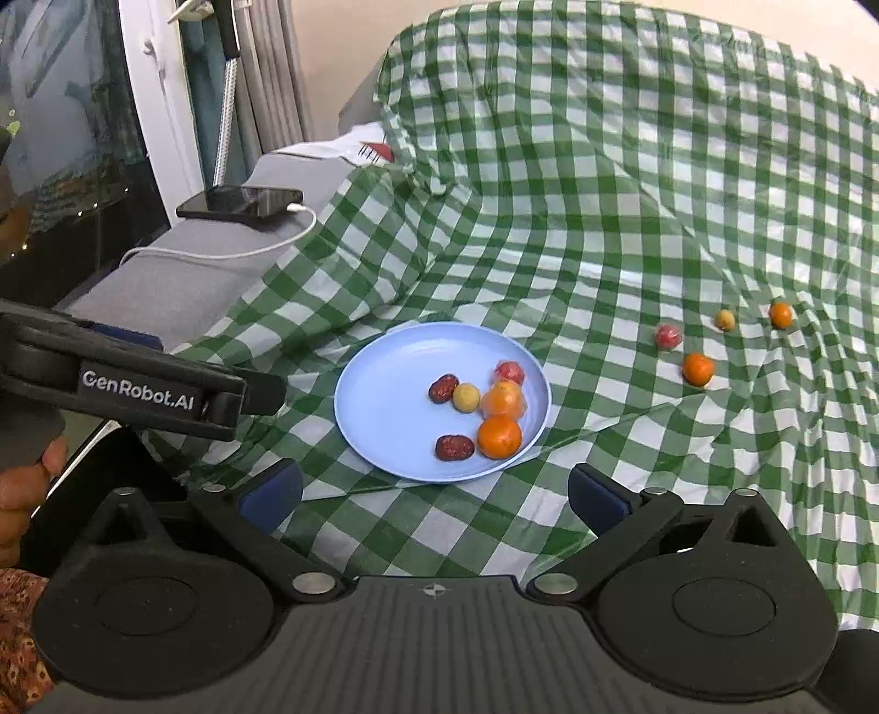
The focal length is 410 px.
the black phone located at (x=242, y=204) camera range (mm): 413
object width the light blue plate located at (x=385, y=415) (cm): 19.9
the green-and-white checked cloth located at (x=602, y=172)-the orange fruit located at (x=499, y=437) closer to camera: orange fruit
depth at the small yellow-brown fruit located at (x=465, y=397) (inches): 15.0
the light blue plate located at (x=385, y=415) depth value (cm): 38.9
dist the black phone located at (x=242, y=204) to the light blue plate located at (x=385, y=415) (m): 0.295
